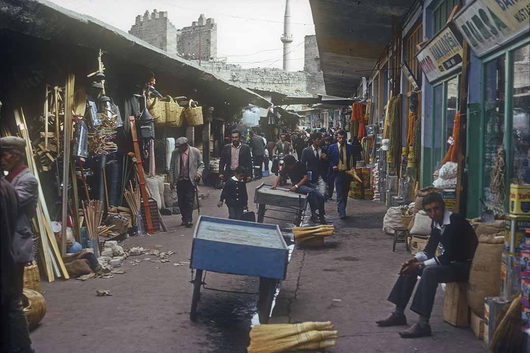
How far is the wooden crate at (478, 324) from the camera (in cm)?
530.9
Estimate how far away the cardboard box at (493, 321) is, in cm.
489.5
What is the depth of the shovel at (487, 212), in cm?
659.0
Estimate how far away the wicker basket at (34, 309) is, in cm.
540.2
